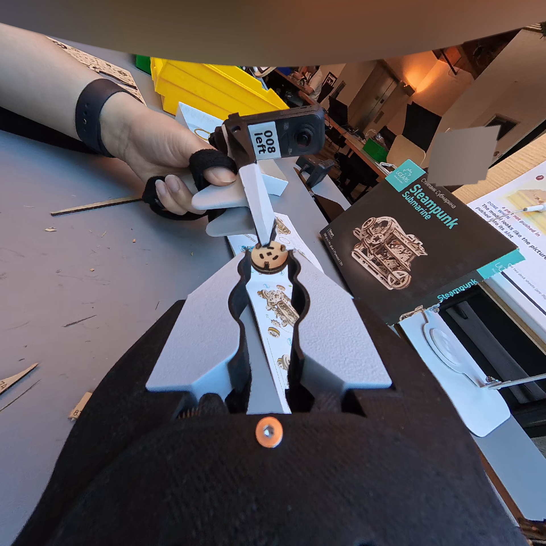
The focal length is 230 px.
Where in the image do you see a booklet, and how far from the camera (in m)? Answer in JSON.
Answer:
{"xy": [517, 224], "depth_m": 0.282}

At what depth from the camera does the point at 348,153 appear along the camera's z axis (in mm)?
2592

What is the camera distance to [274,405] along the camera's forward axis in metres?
0.187

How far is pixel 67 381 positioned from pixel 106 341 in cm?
2.9

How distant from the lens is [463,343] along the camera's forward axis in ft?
3.288

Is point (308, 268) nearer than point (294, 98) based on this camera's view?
Yes

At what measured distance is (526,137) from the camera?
328.8 centimetres

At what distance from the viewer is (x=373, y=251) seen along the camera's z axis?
335 millimetres

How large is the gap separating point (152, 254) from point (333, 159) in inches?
169.08

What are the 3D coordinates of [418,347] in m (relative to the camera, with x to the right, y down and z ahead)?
(0.219, 0.113, 0.346)

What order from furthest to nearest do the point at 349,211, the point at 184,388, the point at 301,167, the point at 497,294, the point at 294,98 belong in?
1. the point at 294,98
2. the point at 301,167
3. the point at 349,211
4. the point at 497,294
5. the point at 184,388

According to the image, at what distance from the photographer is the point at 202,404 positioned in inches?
2.30

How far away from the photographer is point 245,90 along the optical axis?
0.449m

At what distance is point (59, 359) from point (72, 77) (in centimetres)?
23.9

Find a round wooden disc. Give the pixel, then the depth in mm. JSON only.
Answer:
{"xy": [270, 258], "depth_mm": 152}

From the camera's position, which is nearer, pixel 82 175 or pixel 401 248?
pixel 82 175

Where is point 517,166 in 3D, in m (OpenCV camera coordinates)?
(0.326, -0.142, 0.305)

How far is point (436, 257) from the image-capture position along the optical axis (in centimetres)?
27.7

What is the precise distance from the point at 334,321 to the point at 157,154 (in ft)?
0.718

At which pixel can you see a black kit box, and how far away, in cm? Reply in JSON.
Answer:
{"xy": [413, 245], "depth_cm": 29.9}
